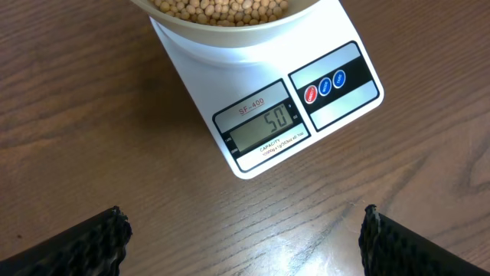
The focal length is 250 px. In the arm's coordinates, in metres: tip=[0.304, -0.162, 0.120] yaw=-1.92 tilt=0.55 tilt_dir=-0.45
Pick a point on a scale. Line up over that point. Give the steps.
Scale: at (279, 90)
Going straight down, the gripper lands at: (236, 190)
Offset right in the picture ≈ 0.035 m
Offset up in the picture ≈ 0.086 m
Picture right, in the arm's axes = (cos(yaw), sin(yaw)) = (cos(-1.92), sin(-1.92)) = (-0.342, -0.940)
Picture up, in the arm's axes = (-sin(yaw), cos(yaw)) = (0.940, -0.342)
Move = offset right * picture right + offset up * picture up = 0.035 * (-0.342, -0.940) + 0.086 * (0.940, -0.342) = (0.069, -0.062) m
New position = tip + move = (0.304, -0.162) + (0.069, -0.062) = (0.373, -0.224) m
Distance to move = sqrt(0.069^2 + (-0.062)^2) = 0.093 m
Lined up to begin with (within 0.02 m)? 0.093 >= 0.02, so no
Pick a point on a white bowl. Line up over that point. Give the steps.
White bowl: at (220, 37)
Going straight down, the gripper lands at: (236, 190)
Offset right in the picture ≈ -0.013 m
Offset up in the picture ≈ 0.094 m
Picture right, in the arm's axes = (cos(yaw), sin(yaw)) = (cos(-1.92), sin(-1.92)) = (-0.342, -0.940)
Picture up, in the arm's axes = (-sin(yaw), cos(yaw)) = (0.940, -0.342)
Move = offset right * picture right + offset up * picture up = -0.013 * (-0.342, -0.940) + 0.094 * (0.940, -0.342) = (0.093, -0.020) m
New position = tip + move = (0.304, -0.162) + (0.093, -0.020) = (0.397, -0.182) m
Distance to move = sqrt(0.093^2 + (-0.020)^2) = 0.095 m
Lined up to begin with (within 0.02 m)? 0.095 >= 0.02, so no
